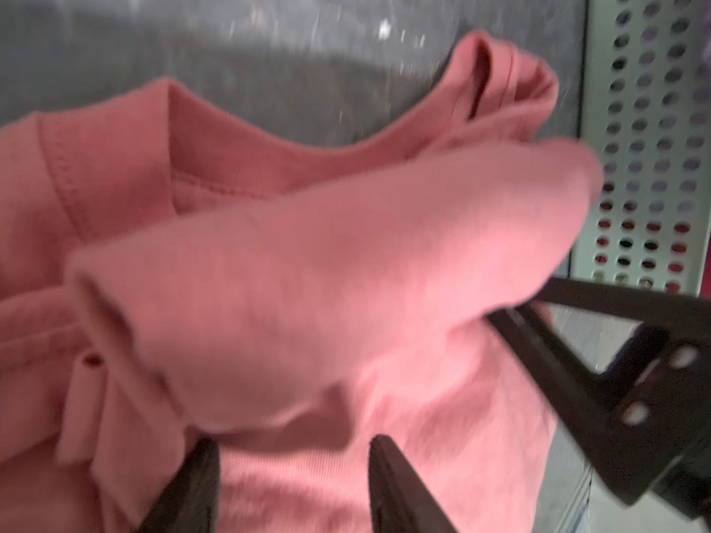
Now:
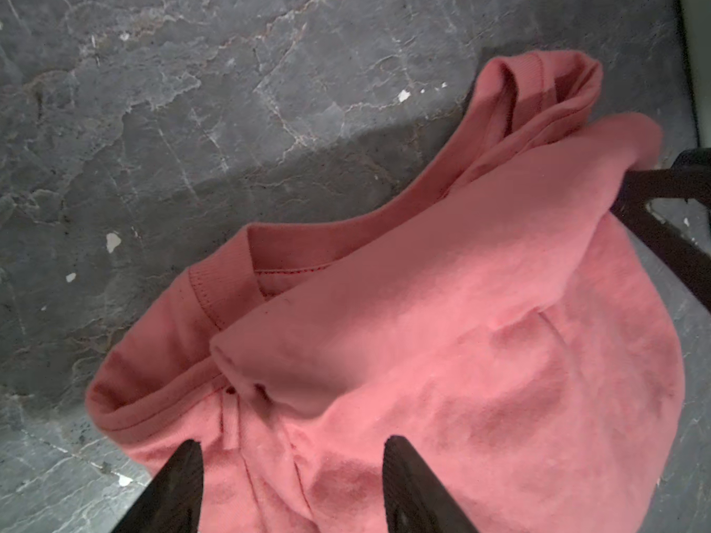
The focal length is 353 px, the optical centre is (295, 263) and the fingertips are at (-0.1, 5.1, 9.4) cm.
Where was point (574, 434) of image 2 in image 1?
[498, 444]
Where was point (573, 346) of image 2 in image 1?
[497, 354]
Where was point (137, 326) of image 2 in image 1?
out of view
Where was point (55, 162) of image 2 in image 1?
out of view
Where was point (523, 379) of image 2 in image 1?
[458, 381]
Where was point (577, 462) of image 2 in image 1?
[498, 478]
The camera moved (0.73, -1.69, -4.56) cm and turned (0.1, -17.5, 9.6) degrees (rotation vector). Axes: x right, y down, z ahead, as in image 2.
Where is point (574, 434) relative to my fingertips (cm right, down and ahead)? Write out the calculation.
In image 1: (498, 444)
Lens distortion: small
With the camera's turn undone = (498, 444) rotated by (-0.1, 17.5, -9.6) degrees = (720, 441)
Parallax in x = 720 - 574 = 146 px
Pixels from centre = 720 - 295 = 425 px
Depth = (focal length * move right - pixels from centre * move ahead) / parallax = (353 * 0.73 - 425 * (-4.56)) / 146 = (257.69 - (-1938)) / 146 = 2195.69 / 146 = 15.0 cm
Right of the camera ≈ 11.9 cm
Down from the camera ≈ 6.9 cm
From the fingertips = (right, down, depth) - fingertips = (11.9, 6.9, 15.0) - (-0.1, 5.1, 9.4) = (12.0, 1.8, 5.6) cm
Would closing now pinch that exact spot? no
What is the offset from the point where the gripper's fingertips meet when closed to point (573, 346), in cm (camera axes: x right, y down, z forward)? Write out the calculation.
In image 1: (497, 354)
Lens distortion: small
With the camera's turn undone = (497, 354) rotated by (-0.1, 17.5, -9.6) degrees = (695, 325)
Parallax in x = 695 - 573 = 122 px
Pixels from centre = 695 - 295 = 400 px
Depth = (focal length * move right - pixels from centre * move ahead) / parallax = (353 * 0.73 - 400 * (-4.56)) / 122 = (257.69 - (-1824)) / 122 = 2081.69 / 122 = 17.1 cm
Right of the camera ≈ 13.5 cm
Down from the camera ≈ 3.8 cm
From the fingertips = (right, down, depth) - fingertips = (13.5, 3.8, 17.1) - (-0.1, 5.1, 9.4) = (13.6, -1.3, 7.7) cm
Would closing now pinch that exact spot? no
